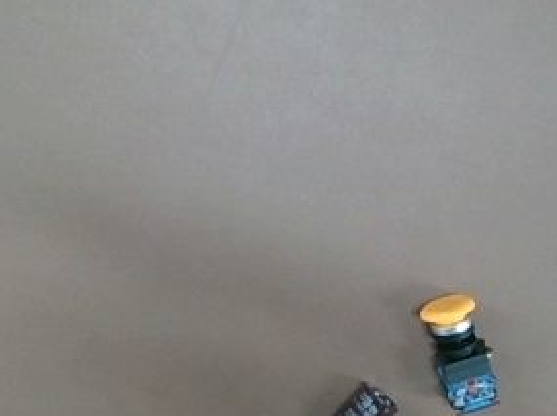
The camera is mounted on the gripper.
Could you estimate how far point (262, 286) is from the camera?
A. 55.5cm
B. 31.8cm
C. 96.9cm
A
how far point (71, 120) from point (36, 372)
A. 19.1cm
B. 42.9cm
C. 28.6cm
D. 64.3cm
A
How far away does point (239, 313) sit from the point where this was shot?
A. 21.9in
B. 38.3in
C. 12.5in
A
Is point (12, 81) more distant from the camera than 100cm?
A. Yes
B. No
B
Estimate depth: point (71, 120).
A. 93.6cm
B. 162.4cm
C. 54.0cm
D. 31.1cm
C
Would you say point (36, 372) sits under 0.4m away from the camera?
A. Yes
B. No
B
